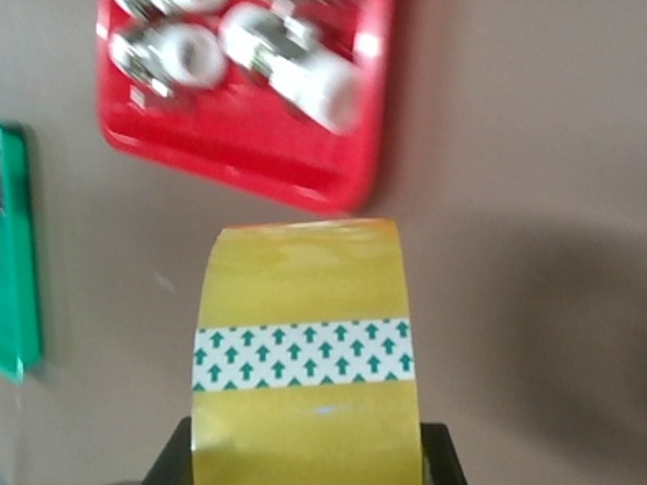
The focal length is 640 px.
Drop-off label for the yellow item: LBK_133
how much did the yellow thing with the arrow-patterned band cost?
Can't tell from the photo.
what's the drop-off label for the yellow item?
The drop-off label is LBK_133.
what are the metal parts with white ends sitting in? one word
Tray
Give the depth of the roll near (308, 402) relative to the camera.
14.0 centimetres
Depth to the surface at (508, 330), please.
33.7 centimetres
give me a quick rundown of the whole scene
A shiny yellow object with a white band of green arrows is at the bottom centre, with dark gripper parts on either side of it. Above it is a red tray holding several metal parts with white ends, and part of a green tray or bin shows at the left edge. The surface is a plain brownish grey with a blurry shadow on the right.
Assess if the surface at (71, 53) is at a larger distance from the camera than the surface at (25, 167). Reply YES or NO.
NO
